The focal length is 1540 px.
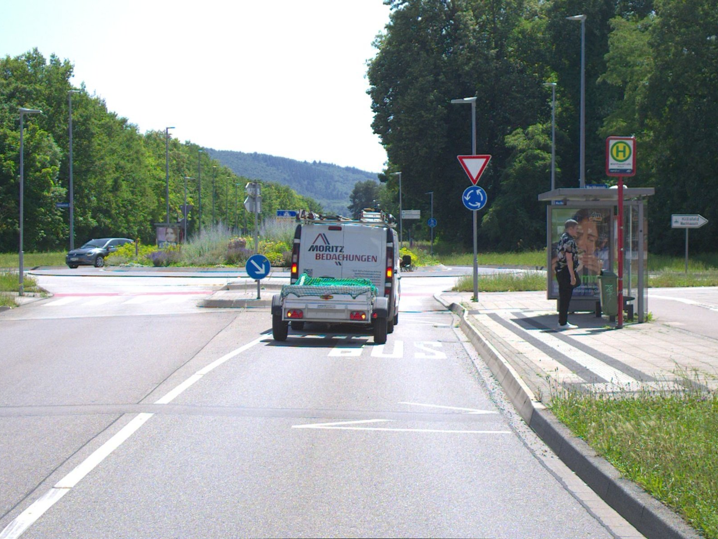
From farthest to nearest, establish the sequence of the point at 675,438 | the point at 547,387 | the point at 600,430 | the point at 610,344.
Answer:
the point at 610,344
the point at 547,387
the point at 600,430
the point at 675,438

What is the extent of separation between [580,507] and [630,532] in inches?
30.4

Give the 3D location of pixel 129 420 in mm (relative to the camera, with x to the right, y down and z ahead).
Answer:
(-1976, 1294, 13267)

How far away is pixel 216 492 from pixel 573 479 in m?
2.48

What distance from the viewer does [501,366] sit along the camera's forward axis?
19.7 metres

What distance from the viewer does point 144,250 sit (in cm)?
6444

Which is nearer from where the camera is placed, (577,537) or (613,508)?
(577,537)

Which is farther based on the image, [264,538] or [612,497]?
[612,497]

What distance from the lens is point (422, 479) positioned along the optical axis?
1034 cm

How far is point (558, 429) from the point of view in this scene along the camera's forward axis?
12.1m

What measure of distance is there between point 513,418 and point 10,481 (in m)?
5.80

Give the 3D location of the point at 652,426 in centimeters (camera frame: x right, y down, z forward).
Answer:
(226, 120, 1182)

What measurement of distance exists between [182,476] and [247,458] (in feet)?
3.42

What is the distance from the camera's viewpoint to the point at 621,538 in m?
8.34

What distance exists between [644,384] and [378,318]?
7954mm

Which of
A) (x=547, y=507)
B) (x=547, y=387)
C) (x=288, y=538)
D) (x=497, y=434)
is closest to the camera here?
(x=288, y=538)

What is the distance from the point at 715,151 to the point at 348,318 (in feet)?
188

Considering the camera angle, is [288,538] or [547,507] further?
[547,507]

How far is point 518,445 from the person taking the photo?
1221cm

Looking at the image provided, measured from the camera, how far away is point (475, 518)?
28.8ft

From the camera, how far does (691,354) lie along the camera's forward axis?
19807 mm

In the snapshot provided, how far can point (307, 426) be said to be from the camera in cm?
1320

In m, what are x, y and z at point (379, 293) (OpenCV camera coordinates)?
(0.31, 0.36, 23.05)
